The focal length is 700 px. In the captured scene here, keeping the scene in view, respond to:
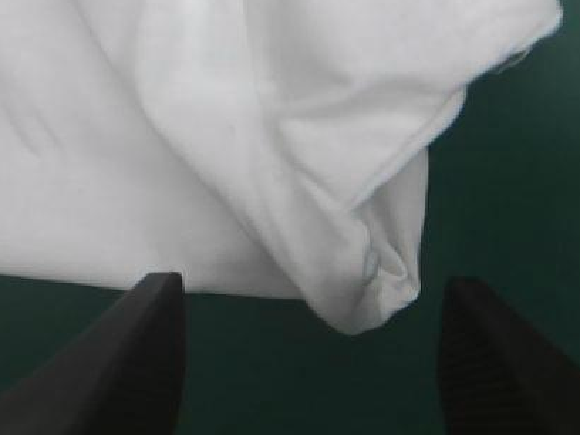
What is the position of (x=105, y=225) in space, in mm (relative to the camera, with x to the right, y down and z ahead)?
(-52, 2, 200)

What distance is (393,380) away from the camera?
194mm

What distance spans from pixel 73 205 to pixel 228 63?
0.224 feet

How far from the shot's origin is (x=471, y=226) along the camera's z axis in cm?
17.6

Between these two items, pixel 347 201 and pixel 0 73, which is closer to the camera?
pixel 347 201

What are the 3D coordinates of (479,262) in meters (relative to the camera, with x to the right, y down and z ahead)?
(0.048, 0.011, 0.178)

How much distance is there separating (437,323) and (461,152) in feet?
0.150

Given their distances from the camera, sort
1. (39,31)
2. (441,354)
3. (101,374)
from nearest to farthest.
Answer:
(101,374)
(441,354)
(39,31)

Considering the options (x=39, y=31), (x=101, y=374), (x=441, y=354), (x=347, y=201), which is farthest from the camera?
(x=39, y=31)

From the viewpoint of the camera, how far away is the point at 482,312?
104mm

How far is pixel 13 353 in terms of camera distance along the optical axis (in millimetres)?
224

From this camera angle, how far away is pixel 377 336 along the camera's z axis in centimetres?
19.1

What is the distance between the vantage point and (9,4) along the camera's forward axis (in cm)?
18.7

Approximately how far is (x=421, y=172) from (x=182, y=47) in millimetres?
65

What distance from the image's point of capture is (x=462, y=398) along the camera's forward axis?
11.0 centimetres

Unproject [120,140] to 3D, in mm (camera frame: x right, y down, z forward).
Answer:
(-46, -21, 191)

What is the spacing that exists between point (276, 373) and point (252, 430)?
20 millimetres

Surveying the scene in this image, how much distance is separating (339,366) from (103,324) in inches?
4.20

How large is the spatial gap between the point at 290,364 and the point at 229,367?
1.8 centimetres

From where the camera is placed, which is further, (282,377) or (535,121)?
(282,377)

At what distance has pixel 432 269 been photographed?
0.181 m

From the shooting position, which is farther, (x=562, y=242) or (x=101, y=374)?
(x=562, y=242)

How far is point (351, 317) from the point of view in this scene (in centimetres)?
16.6
